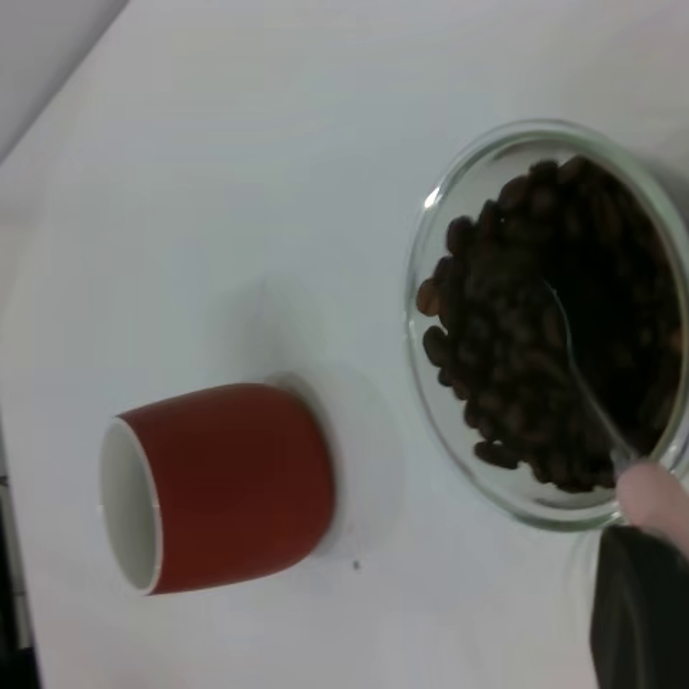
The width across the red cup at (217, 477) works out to 11.0 centimetres.
